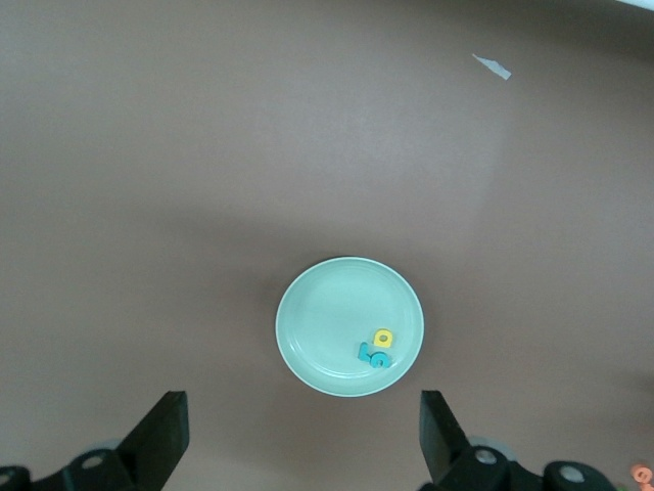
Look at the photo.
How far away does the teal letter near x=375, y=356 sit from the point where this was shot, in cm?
around 55 cm
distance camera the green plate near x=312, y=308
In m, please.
around 0.54 m
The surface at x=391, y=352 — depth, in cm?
around 55 cm
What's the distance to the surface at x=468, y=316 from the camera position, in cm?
around 55 cm
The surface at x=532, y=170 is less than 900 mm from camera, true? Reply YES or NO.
YES
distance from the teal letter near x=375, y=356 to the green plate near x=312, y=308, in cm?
around 11 cm
